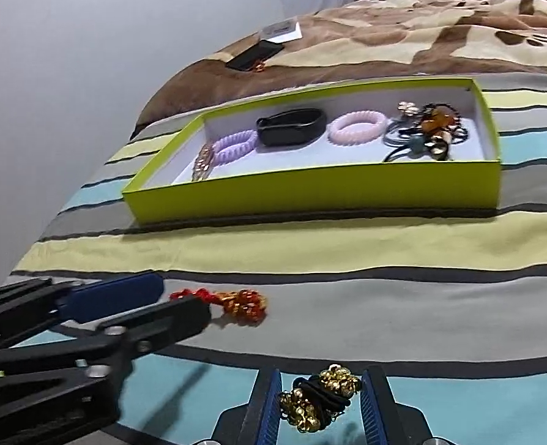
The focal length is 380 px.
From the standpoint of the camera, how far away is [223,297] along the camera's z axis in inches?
7.55

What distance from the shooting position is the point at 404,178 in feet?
0.664

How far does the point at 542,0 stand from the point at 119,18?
161.2 cm

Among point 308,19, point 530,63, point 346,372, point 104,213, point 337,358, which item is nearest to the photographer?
point 346,372

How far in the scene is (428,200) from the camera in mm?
205

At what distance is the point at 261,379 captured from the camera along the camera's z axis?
0.347 ft

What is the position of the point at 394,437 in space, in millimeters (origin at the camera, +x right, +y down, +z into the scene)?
(26, 47, 71)

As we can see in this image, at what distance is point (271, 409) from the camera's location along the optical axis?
0.305ft

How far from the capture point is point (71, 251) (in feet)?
1.070

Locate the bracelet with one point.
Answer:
[237,302]

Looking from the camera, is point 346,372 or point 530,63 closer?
point 346,372

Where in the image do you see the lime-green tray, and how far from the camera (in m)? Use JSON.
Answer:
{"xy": [320, 191], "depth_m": 0.228}

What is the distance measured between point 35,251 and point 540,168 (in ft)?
1.568

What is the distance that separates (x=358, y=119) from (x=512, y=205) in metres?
0.175

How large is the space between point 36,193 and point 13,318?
148.3 centimetres

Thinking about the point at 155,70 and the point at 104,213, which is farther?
the point at 155,70

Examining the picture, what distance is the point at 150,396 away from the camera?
16.8cm

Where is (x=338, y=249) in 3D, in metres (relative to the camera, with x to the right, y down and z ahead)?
(0.036, 0.015, 0.206)

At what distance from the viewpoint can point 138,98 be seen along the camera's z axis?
1553mm
